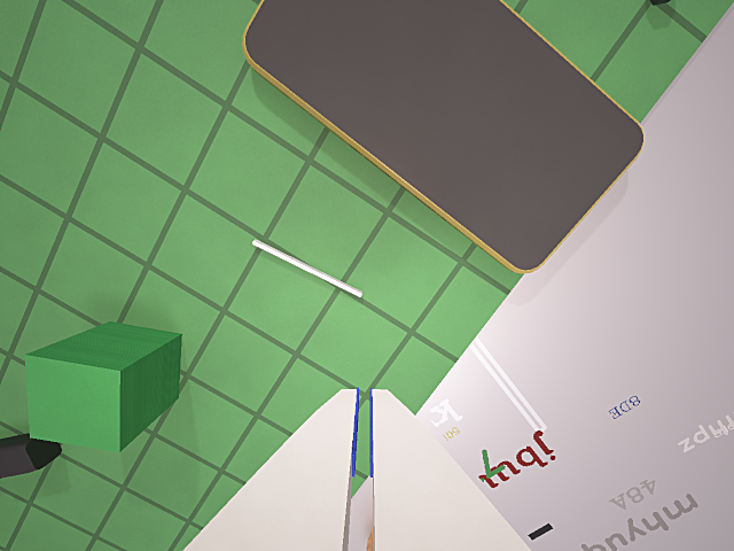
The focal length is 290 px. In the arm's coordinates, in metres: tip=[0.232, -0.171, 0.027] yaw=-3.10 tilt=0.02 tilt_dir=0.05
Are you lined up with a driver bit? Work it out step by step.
Driver bit: at (307, 268)
Where the gripper would land: (368, 324)
Error right in the picture ~ -0.029 m
Error up in the picture ~ 0.028 m
Picture right, in the arm's axes = (cos(yaw), sin(yaw)) = (cos(-3.10), sin(-3.10)) = (-0.999, -0.042)
Picture up, in the arm's axes = (-sin(yaw), cos(yaw)) = (0.042, -0.999)
Move = error right * picture right + error up * picture up = -0.029 * (-0.999, -0.042) + 0.028 * (0.042, -0.999) = (0.030, -0.027) m
Goal = tip + move = (0.232, -0.171) + (0.030, -0.027) = (0.262, -0.198) m
Distance to move = sqrt(0.030**2 + (-0.027)**2) = 0.040 m
Lined up (within 0.02 m)? 0.040 >= 0.02, so no
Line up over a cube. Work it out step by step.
Cube: at (102, 385)
Where the gripper would land: (368, 324)
Error right in the picture ~ -0.103 m
Error up in the picture ~ -0.014 m
Picture right, in the arm's axes = (cos(yaw), sin(yaw)) = (cos(-3.10), sin(-3.10)) = (-0.999, -0.042)
Picture up, in the arm's axes = (-sin(yaw), cos(yaw)) = (0.042, -0.999)
Move = error right * picture right + error up * picture up = -0.103 * (-0.999, -0.042) + (-0.014) * (0.042, -0.999) = (0.102, 0.018) m
Goal = tip + move = (0.232, -0.171) + (0.102, 0.018) = (0.334, -0.153) m
Distance to move = sqrt(0.102**2 + 0.018**2) = 0.104 m
Already lined up (within 0.02 m)? 0.104 >= 0.02, so no
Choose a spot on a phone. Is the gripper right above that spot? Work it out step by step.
Phone: at (454, 111)
Where the gripper would land: (368, 324)
Error right in the picture ~ 0.034 m
Error up in the picture ~ 0.094 m
Picture right, in the arm's axes = (cos(yaw), sin(yaw)) = (cos(-3.10), sin(-3.10)) = (-0.999, -0.042)
Picture up, in the arm's axes = (-sin(yaw), cos(yaw)) = (0.042, -0.999)
Move = error right * picture right + error up * picture up = 0.034 * (-0.999, -0.042) + 0.094 * (0.042, -0.999) = (-0.030, -0.095) m
Goal = tip + move = (0.232, -0.171) + (-0.030, -0.095) = (0.202, -0.266) m
Distance to move = sqrt((-0.030)**2 + (-0.095)**2) = 0.100 m
Lined up (within 0.02 m)? 0.100 >= 0.02, so no
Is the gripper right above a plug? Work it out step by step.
Plug: at (25, 455)
Where the gripper would land: (368, 324)
Error right in the picture ~ -0.173 m
Error up in the picture ~ -0.068 m
Picture right, in the arm's axes = (cos(yaw), sin(yaw)) = (cos(-3.10), sin(-3.10)) = (-0.999, -0.042)
Picture up, in the arm's axes = (-sin(yaw), cos(yaw)) = (0.042, -0.999)
Move = error right * picture right + error up * picture up = -0.173 * (-0.999, -0.042) + (-0.068) * (0.042, -0.999) = (0.170, 0.075) m
Goal = tip + move = (0.232, -0.171) + (0.170, 0.075) = (0.402, -0.096) m
Distance to move = sqrt(0.170**2 + 0.075**2) = 0.186 m
Lined up (within 0.02 m)? 0.186 >= 0.02, so no
